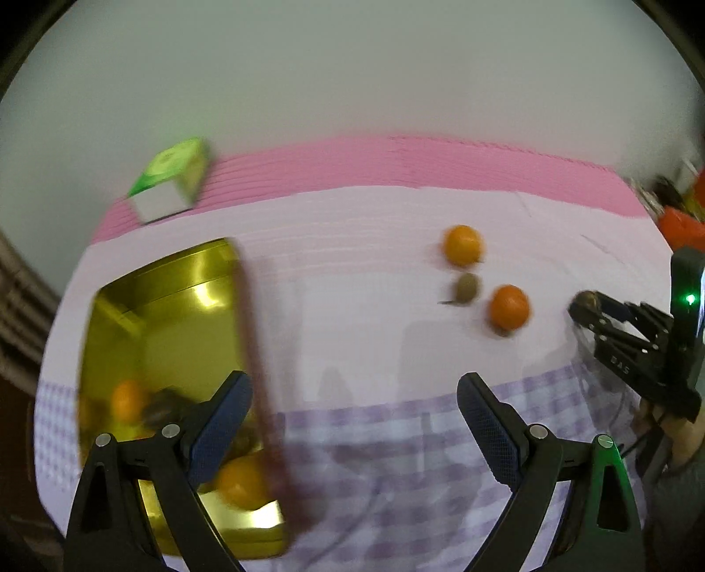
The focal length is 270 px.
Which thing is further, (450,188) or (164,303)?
(450,188)

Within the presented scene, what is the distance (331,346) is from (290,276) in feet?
0.254

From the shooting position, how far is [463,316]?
20.7 centimetres

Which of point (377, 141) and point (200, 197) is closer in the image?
point (200, 197)

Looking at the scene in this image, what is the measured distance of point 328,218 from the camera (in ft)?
0.890

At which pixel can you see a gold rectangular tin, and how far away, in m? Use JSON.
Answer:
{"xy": [176, 307], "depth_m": 0.217}

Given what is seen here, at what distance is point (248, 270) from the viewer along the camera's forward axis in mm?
241

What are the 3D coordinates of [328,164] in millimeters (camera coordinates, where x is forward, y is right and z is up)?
(333, -34, 182)

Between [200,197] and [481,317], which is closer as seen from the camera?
[481,317]

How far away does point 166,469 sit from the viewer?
48 mm

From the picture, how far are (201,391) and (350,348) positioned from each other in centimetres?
12.3

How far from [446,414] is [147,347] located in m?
0.260

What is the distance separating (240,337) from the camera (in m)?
0.149

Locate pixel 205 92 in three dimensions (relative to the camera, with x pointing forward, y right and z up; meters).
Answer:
(0.274, -0.225, 0.314)

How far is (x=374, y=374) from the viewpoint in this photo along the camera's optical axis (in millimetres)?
185

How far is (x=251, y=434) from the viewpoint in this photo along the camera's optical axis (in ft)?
0.520

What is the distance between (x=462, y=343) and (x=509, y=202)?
21.6cm

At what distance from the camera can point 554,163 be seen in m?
0.357
